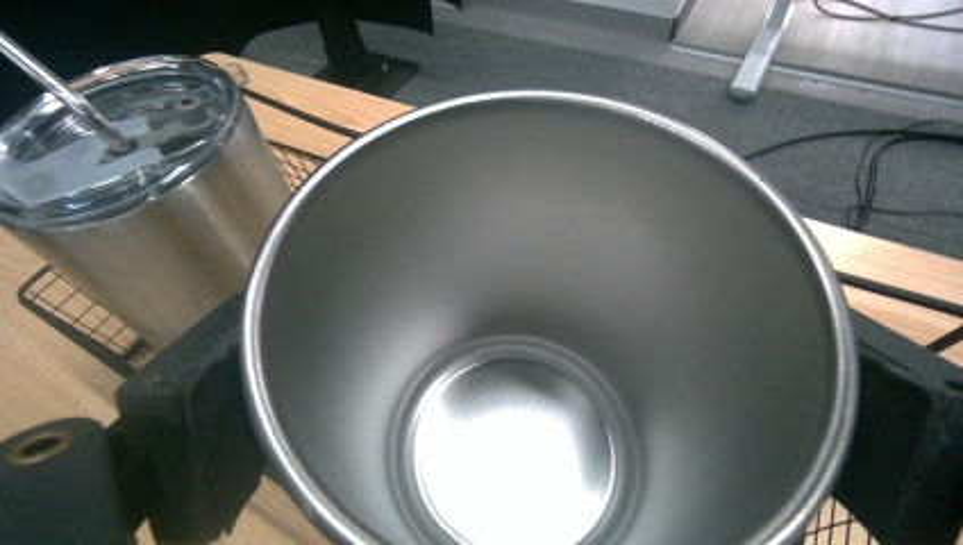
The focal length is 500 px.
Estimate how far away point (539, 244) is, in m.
0.098
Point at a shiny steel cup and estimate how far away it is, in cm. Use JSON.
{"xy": [148, 219], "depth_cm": 15.5}
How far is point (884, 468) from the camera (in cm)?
6.4
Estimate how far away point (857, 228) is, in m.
1.082
